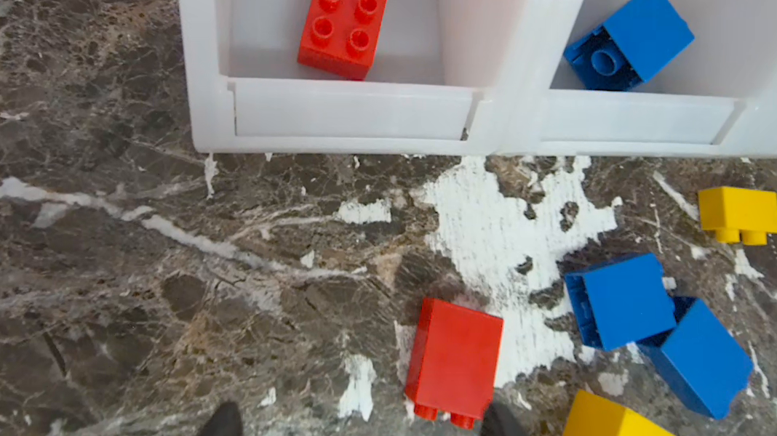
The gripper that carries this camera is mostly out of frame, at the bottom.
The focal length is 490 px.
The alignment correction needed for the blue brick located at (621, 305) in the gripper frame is 0.118m to the right and 0.066m down.
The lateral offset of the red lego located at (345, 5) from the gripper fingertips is 0.004m to the left.
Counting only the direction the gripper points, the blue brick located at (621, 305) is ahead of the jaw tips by 0.102m.
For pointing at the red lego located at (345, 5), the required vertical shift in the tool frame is up.
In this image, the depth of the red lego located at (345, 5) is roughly 0.215m.
